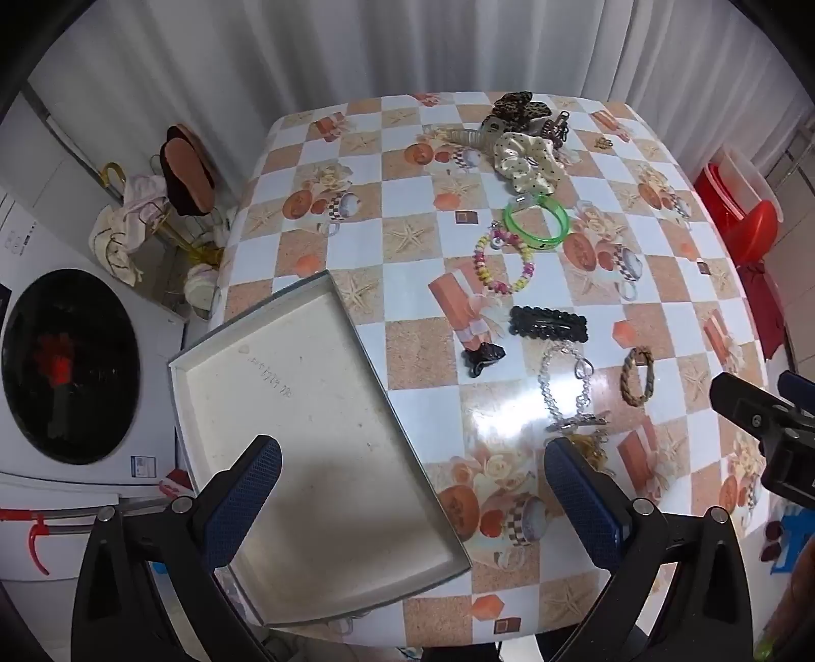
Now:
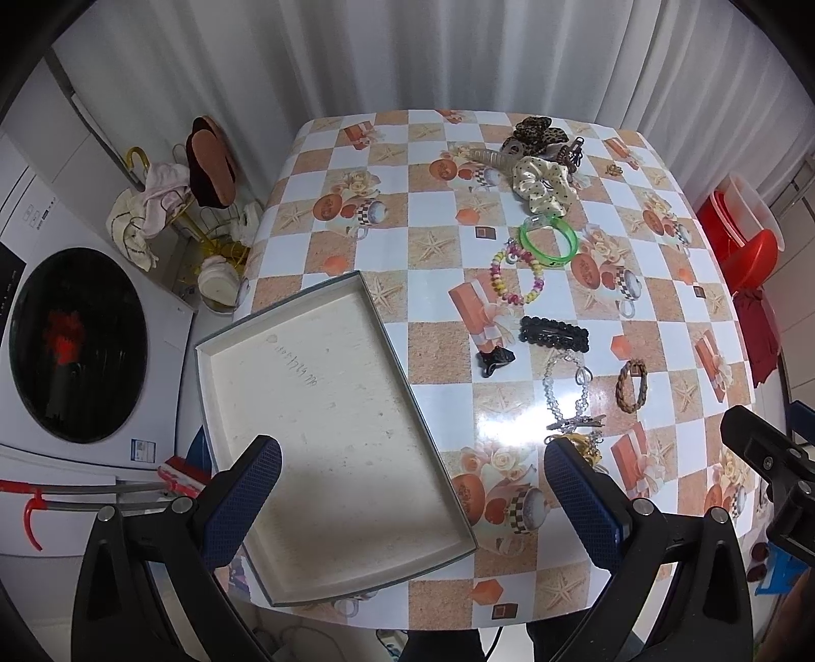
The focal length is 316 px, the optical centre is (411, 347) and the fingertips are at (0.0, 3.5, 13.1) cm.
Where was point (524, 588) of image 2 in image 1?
[527, 602]
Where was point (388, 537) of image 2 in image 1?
[379, 555]
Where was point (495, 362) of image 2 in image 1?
[483, 360]
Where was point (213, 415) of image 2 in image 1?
[191, 434]
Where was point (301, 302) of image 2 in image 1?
[271, 308]
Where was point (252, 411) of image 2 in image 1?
[231, 427]
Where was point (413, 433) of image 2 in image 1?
[396, 444]
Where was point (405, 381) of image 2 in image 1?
[382, 387]
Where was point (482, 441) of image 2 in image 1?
[473, 448]
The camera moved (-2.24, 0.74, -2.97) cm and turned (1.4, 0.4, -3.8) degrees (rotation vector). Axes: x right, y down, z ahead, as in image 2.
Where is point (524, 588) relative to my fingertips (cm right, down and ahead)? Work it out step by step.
Match in image 1: (527, 602)
Lens distortion: too large to triangulate
Estimated depth ≈ 23.2 cm
Right of the camera ≈ 11.3 cm
Down from the camera ≈ 24.1 cm
From the fingertips = (right, down, depth) − fingertips = (11.3, 24.1, 23.2) − (0.0, 3.5, 13.1) = (11.3, 20.6, 10.1) cm
Between the fingers? no
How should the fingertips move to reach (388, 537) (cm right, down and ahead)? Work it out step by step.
Match in image 1: (379, 555)
Lens distortion: too large to triangulate
Estimated depth ≈ 25.9 cm
Right of the camera ≈ -2.1 cm
Down from the camera ≈ 17.9 cm
From the fingertips = (right, down, depth) − fingertips = (-2.1, 17.9, 25.9) − (0.0, 3.5, 13.1) = (-2.1, 14.4, 12.8) cm
Between the fingers? no
